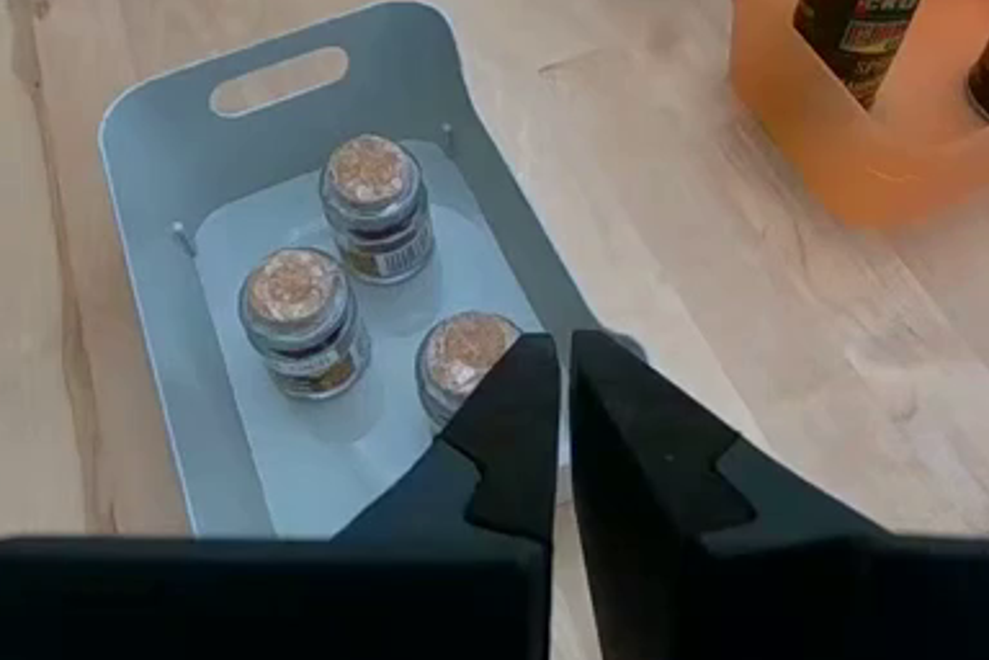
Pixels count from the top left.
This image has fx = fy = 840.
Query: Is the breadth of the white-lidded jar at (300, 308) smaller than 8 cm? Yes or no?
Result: yes
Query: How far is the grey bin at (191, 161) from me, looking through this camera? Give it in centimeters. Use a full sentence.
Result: Measured from the camera, the grey bin at (191, 161) is 34.4 cm away.
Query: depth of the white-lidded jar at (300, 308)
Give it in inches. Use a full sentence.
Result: In this image, the depth of the white-lidded jar at (300, 308) is roughly 11.1 in.
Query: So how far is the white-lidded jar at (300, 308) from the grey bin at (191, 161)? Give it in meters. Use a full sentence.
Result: The actual distance between the white-lidded jar at (300, 308) and the grey bin at (191, 161) is close to 0.101 m.
